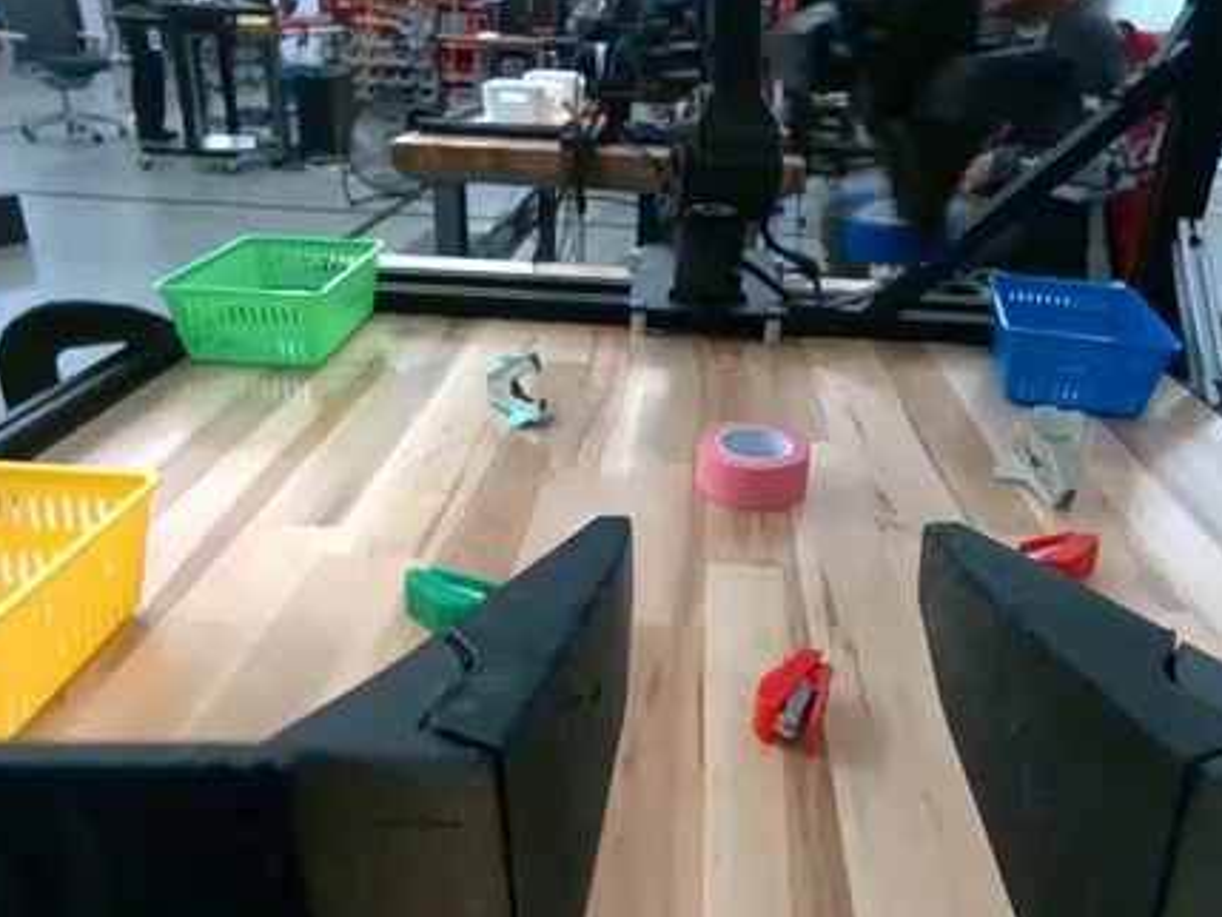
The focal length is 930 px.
[request] For my lab report, what is the width of the pink tape?
[reply] 5.9 centimetres or so.
[request] the depth at the pink tape?
[reply] It's about 51.0 centimetres away.
